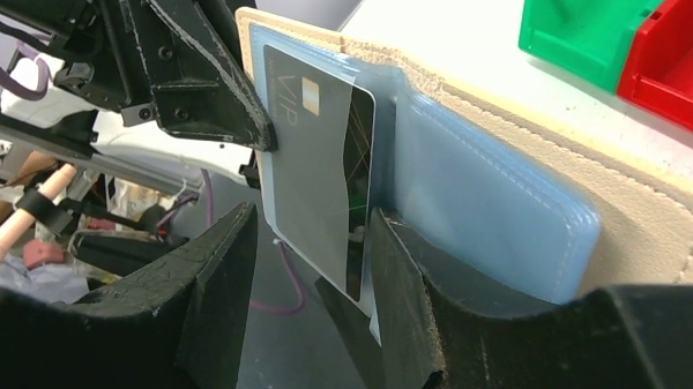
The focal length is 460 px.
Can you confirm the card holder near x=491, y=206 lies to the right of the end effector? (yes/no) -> yes
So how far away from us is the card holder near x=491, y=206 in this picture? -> approximately 9.9 centimetres
